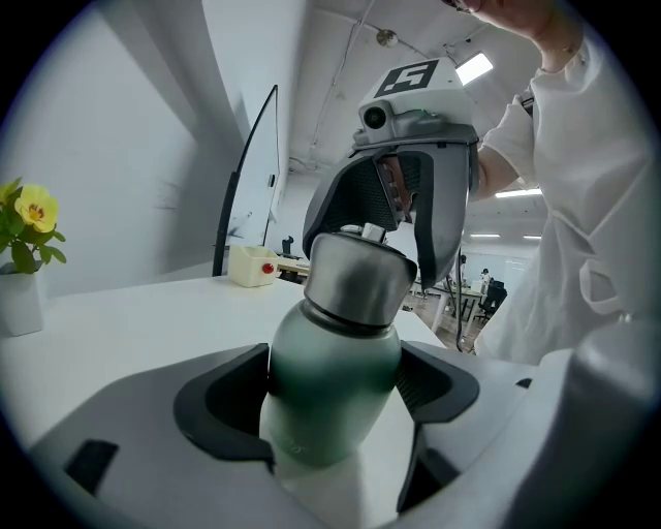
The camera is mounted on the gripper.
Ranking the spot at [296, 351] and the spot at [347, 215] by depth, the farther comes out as the spot at [347, 215].
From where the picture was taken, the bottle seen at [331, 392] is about 6.7 cm away.
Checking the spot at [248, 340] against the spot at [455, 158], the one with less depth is the spot at [455, 158].
